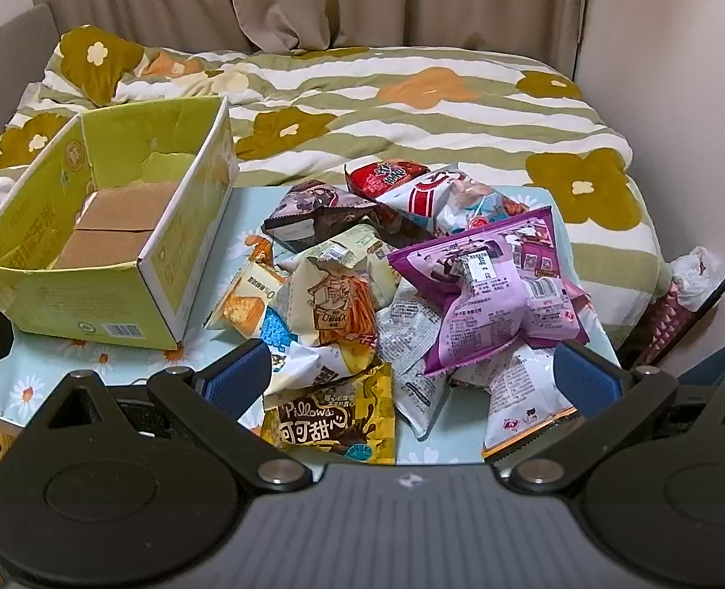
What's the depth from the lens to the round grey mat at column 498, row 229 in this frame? I can't spot any round grey mat.
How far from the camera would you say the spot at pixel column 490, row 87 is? The z-distance from the camera to the spot at pixel column 490, row 87 is 111.0 centimetres.
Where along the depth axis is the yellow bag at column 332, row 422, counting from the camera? The yellow bag at column 332, row 422 lies at roughly 32.4 centimetres from the camera.
